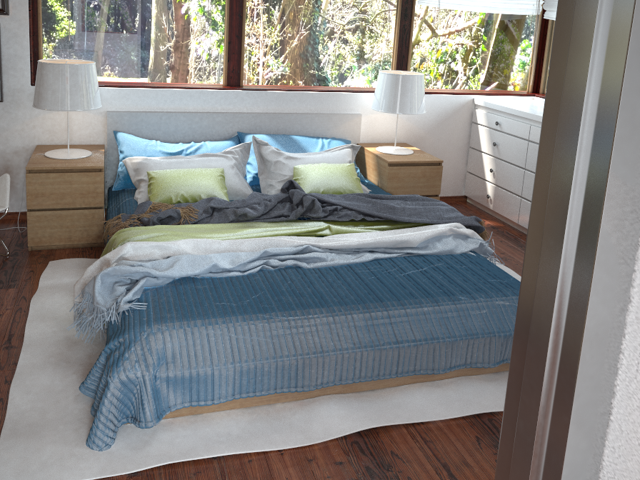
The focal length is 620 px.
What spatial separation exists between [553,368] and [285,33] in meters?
4.22

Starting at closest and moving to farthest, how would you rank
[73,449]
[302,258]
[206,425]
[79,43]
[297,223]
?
[73,449] < [206,425] < [302,258] < [297,223] < [79,43]

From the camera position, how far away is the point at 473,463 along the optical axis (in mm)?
2294

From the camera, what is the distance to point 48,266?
350cm

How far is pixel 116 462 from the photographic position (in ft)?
7.11

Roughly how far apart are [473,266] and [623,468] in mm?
2569

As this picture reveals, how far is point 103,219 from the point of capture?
380cm

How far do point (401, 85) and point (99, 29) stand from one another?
213 centimetres

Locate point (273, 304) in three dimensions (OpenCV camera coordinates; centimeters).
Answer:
(-19, 26, 263)

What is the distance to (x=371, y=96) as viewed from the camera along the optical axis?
187 inches

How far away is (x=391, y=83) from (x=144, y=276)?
2.40m

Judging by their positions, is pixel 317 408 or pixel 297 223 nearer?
pixel 317 408

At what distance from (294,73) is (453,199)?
175cm

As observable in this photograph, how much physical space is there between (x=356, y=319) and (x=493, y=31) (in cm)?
343

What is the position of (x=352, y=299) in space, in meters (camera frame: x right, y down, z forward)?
(0.14, 0.25, 2.72)

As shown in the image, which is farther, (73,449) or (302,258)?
(302,258)

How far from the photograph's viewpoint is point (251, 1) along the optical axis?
433 cm

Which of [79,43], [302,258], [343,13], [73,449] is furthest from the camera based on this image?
[343,13]

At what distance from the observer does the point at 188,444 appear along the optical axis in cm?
226

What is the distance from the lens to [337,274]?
2950 millimetres

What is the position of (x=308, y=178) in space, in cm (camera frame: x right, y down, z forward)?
(-7, -39, 395)

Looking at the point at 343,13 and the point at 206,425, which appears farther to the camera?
the point at 343,13

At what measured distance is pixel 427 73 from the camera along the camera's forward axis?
16.3 ft
